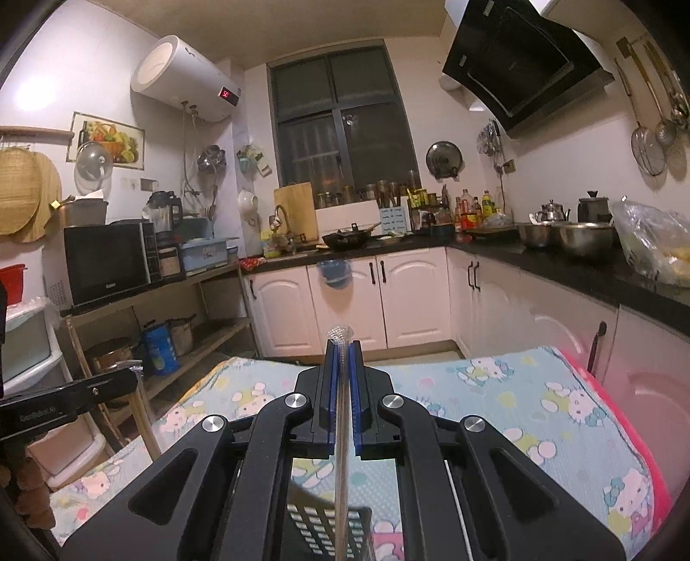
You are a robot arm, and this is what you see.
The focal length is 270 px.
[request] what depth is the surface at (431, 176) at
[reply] 1.9 m
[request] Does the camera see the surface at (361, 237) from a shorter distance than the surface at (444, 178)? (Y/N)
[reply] Y
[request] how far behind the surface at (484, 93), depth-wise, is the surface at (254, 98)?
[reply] 0.9 m
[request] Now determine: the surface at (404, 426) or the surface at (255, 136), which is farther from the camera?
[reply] The surface at (255, 136)
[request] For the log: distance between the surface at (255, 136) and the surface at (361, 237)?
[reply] 1.4 m
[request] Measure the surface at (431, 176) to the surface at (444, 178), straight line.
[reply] 0.1 m
